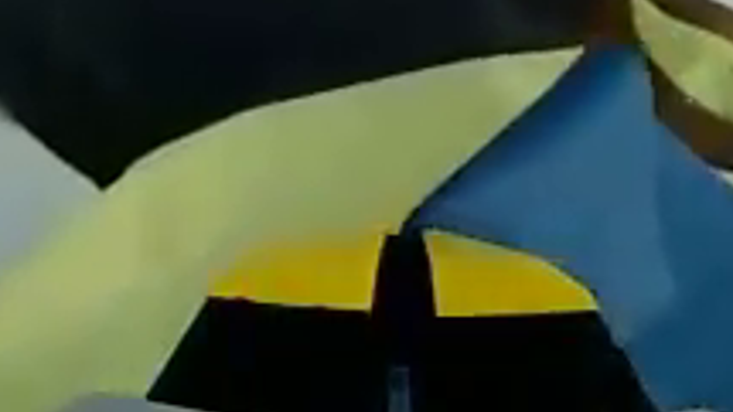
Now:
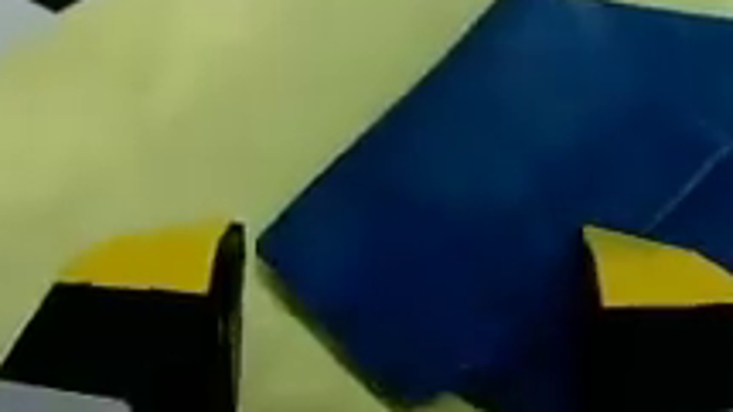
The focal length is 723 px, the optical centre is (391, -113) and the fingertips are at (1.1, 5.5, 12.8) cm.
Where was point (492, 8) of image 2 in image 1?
[418, 211]
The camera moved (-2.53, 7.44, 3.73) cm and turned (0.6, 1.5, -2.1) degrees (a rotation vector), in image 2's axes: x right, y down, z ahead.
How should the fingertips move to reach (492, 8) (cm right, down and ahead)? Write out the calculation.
Match in image 1: (418, 211)
Lens distortion: too large to triangulate
Estimated depth ≈ 17.9 cm
Right of the camera = (x − centre x) × depth / focal length = (492 − 391) × 17.9 / 723 = 2.5 cm
Down from the camera = (y − centre y) × depth / focal length = (8 − (-113)) × 17.9 / 723 = 3.0 cm
Offset = (right, down, depth) − fingertips = (2.5, 3.0, 17.9) − (1.1, 5.5, 12.8) = (1.4, -2.5, 5.1) cm
Is that point where the fingertips would close? no
